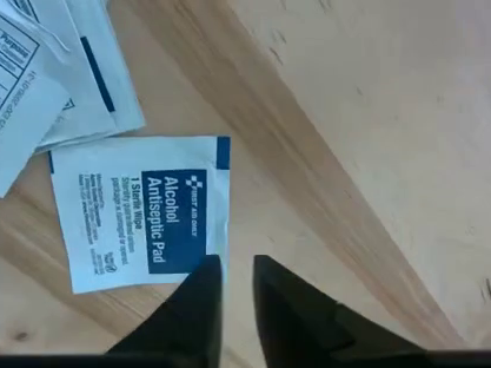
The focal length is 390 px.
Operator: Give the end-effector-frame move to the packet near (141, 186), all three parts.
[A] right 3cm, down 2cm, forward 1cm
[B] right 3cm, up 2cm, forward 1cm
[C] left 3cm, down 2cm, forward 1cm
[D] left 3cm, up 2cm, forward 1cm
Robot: D
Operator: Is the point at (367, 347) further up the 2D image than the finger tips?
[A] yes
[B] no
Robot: B
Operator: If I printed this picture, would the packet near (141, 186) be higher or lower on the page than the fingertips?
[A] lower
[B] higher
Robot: B
